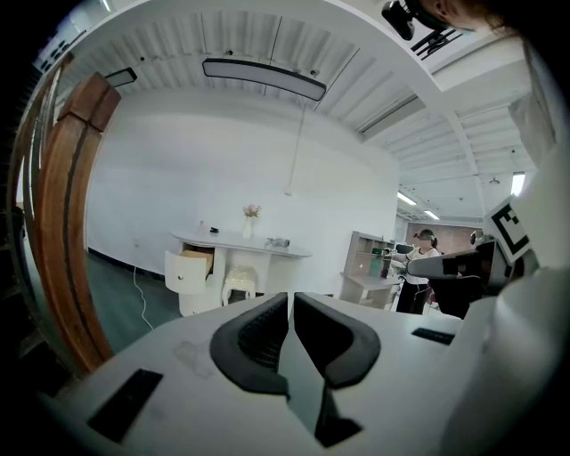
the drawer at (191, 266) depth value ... 0.622 m
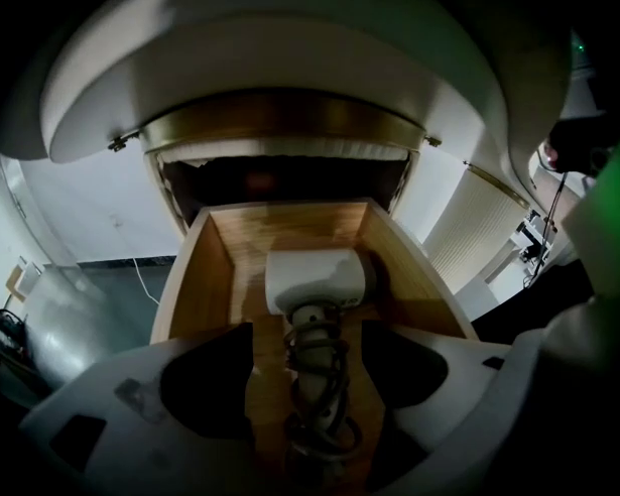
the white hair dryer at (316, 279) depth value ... 0.142 m
